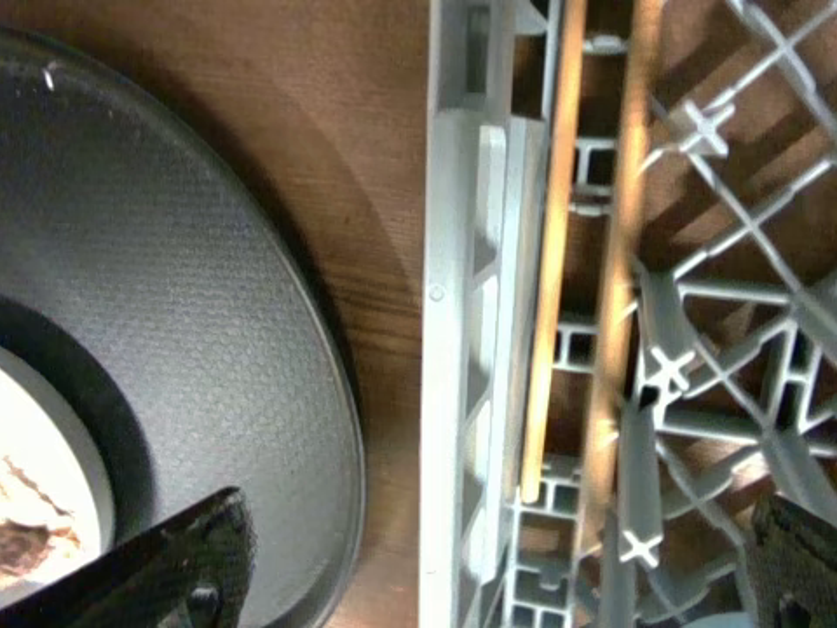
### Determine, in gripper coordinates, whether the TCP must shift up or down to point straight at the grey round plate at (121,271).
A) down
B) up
A

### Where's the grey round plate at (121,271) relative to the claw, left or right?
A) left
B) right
A

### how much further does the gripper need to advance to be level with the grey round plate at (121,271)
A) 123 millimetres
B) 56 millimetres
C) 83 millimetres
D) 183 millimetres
D

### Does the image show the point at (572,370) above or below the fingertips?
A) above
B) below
A

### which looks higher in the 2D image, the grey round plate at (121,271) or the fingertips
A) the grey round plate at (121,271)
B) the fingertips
A

